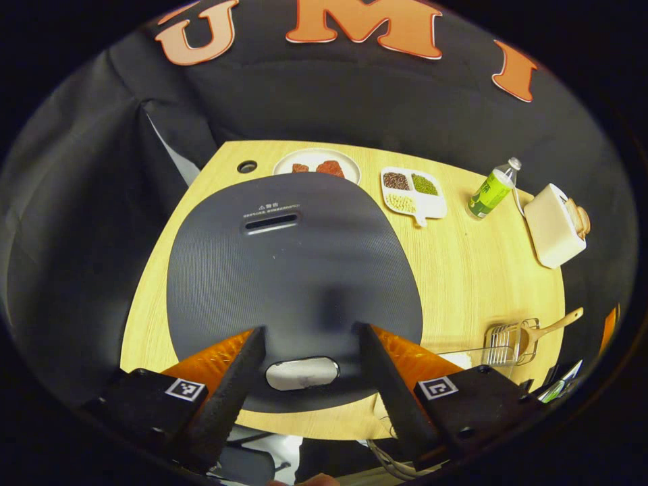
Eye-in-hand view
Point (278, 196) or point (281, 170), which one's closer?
Point (278, 196) is closest.
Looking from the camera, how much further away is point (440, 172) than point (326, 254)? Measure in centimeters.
Point (440, 172) sits 35.8 cm further back.
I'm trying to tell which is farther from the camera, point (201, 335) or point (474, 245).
That's point (474, 245).
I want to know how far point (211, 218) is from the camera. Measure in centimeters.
18.6 cm, roughly.
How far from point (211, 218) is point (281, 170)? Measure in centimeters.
Best guess: 38.1 cm.
